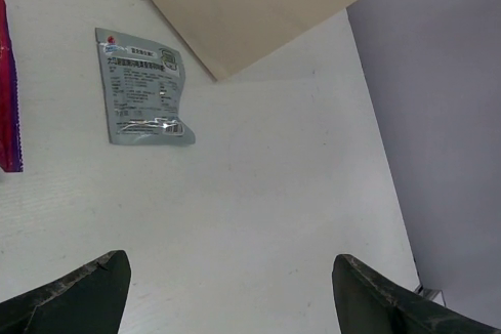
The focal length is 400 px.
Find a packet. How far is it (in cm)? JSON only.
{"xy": [142, 72], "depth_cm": 38.3}
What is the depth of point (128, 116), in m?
0.368
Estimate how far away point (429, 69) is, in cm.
69.6
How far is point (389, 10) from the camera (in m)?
0.708
